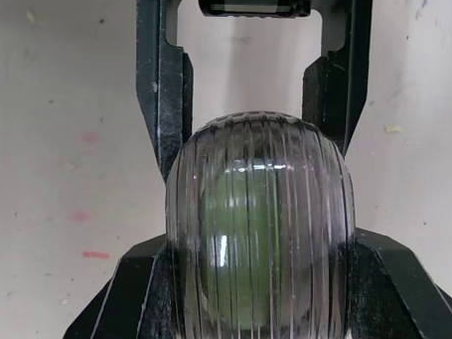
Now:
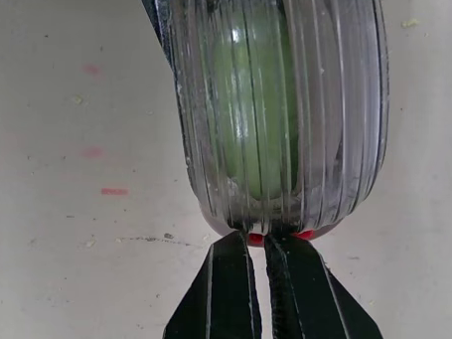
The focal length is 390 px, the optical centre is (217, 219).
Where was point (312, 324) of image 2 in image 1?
on the gripper
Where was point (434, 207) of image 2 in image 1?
hidden
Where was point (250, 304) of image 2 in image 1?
on the gripper
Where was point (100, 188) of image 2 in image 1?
[82, 250]
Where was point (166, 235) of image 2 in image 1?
hidden
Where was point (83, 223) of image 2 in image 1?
[61, 281]
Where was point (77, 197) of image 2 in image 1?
[59, 256]
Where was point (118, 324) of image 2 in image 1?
out of view
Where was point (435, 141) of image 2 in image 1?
[403, 238]
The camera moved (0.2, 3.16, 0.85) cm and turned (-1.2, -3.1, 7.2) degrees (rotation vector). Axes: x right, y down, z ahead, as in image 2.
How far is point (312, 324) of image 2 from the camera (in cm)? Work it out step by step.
Same point in image 1: it moves with the camera, so can't triangulate
Depth by eye ≈ 6.4 cm
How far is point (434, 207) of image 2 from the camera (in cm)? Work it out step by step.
Same point in image 1: hidden, so can't triangulate
Depth by eye ≈ 19.9 cm
